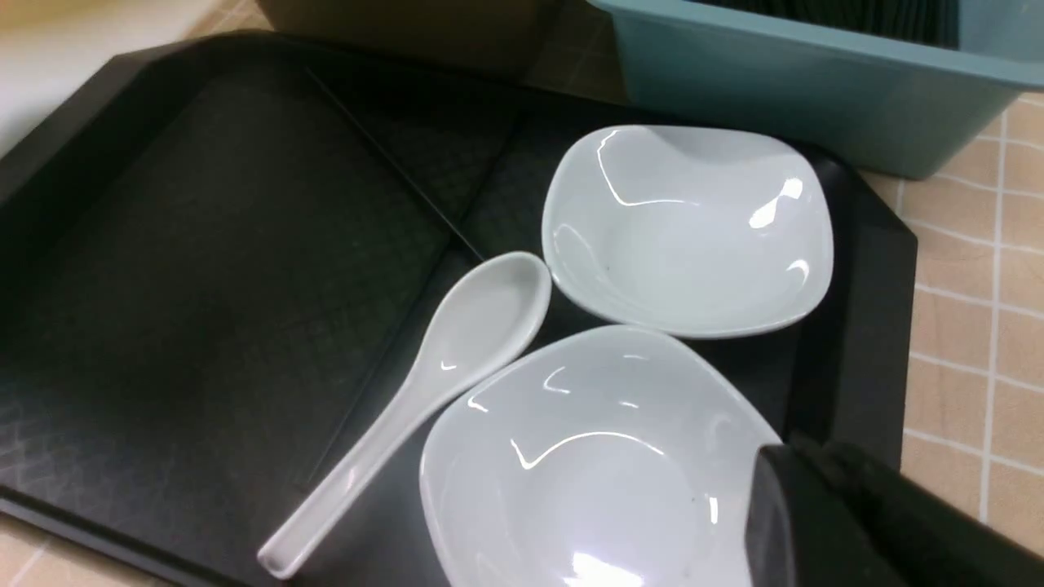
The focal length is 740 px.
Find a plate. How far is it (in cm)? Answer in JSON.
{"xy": [690, 235], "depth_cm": 37.1}
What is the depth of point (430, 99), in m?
0.440
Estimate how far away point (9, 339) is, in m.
0.348
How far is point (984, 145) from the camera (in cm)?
41.7
